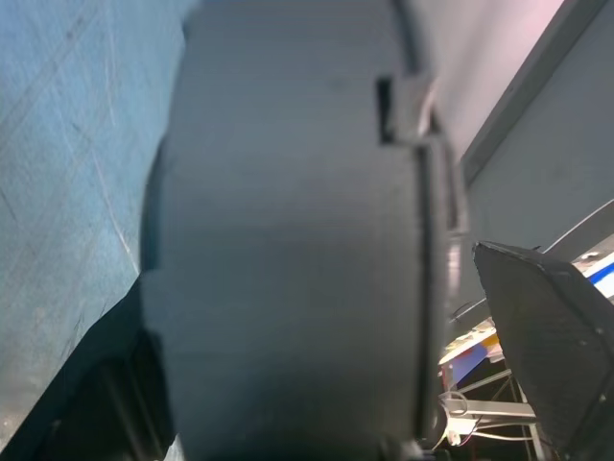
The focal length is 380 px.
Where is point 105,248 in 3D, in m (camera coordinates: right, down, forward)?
(-0.105, 0.007, 0.198)

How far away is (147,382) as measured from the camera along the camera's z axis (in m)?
0.066

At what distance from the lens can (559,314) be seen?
67 mm

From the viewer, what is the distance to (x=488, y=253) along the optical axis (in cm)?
9.5

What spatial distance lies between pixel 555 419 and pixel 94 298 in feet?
0.638

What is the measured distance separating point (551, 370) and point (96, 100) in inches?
7.92

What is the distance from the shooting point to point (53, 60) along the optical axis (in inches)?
5.67

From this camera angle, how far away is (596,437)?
62 mm

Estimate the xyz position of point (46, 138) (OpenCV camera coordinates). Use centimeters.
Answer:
(-9.9, -3.7, 14.3)

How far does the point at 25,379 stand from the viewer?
14.2 cm

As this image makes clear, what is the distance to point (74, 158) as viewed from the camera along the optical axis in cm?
16.4

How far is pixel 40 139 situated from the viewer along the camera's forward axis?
14.0cm

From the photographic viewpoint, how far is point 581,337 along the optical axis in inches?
2.46

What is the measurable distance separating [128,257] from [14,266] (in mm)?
96

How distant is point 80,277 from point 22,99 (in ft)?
0.266

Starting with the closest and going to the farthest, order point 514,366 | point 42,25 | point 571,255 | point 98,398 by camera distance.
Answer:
point 98,398 → point 514,366 → point 42,25 → point 571,255

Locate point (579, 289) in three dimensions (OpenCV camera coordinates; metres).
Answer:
(0.049, 0.010, 0.068)

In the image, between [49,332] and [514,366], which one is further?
[49,332]

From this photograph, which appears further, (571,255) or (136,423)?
(571,255)

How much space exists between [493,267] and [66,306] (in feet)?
0.553

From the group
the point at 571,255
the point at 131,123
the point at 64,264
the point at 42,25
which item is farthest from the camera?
the point at 571,255

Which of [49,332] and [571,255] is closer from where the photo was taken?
[49,332]

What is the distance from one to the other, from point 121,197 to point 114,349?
0.172m
